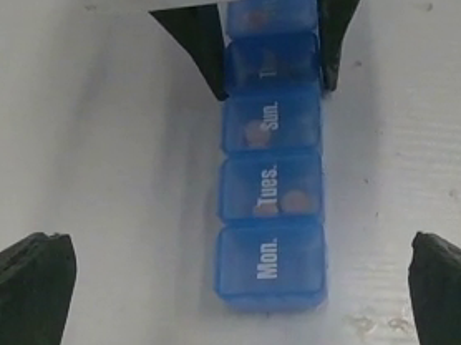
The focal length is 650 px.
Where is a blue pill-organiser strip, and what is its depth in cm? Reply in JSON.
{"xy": [271, 208], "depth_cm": 23.8}
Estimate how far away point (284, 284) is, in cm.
22.4
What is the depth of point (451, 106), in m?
0.27
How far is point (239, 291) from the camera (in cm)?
22.7
